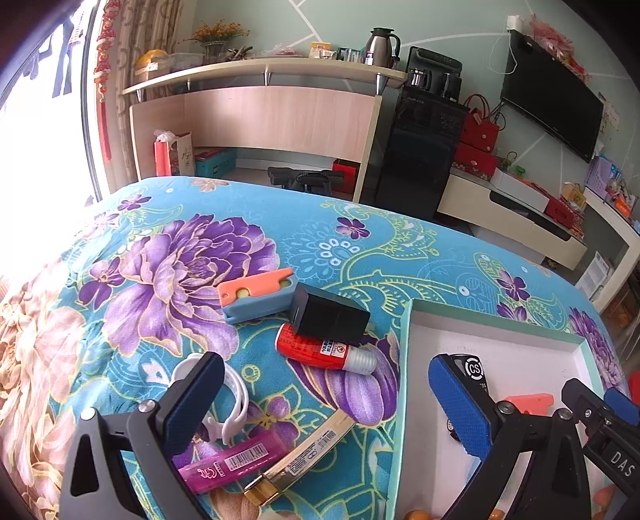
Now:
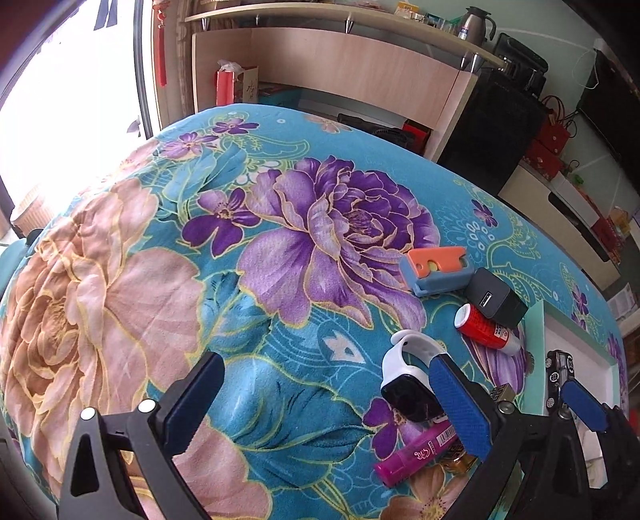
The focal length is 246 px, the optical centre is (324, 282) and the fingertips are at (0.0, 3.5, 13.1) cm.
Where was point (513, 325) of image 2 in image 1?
[357, 338]
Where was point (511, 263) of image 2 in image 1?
[381, 270]
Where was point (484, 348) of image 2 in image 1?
[322, 370]
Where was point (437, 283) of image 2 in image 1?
[245, 308]
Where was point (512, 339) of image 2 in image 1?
[356, 353]
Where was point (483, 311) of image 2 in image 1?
[293, 329]
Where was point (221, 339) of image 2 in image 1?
[86, 365]
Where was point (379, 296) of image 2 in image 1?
[193, 328]
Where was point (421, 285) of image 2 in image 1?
[226, 313]
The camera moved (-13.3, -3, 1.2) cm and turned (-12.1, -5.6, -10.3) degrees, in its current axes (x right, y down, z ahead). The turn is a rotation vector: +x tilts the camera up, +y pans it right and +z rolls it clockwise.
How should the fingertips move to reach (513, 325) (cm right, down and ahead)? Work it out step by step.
Same point in image 1: (357, 338)
Lens distortion: too large to triangulate
Depth by eye ≈ 16.4 cm
Right of the camera ≈ 16.2 cm
Down from the camera ≈ 3.7 cm
From the fingertips = (right, down, depth) - fingertips = (16.2, 3.7, 16.4) - (0.0, 3.5, 13.1) = (16.2, 0.2, 3.3) cm
Between the fingers? no
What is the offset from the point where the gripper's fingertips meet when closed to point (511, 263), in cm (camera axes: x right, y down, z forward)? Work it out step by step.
Same point in image 1: (381, 270)
Lens distortion: too large to triangulate
Depth by eye ≈ 23.5 cm
Right of the camera ≈ 22.6 cm
Down from the camera ≈ -2.3 cm
From the fingertips = (right, down, depth) - fingertips = (22.6, -2.3, 23.5) - (0.0, 3.5, 13.1) = (22.6, -5.8, 10.4) cm
Between the fingers? no
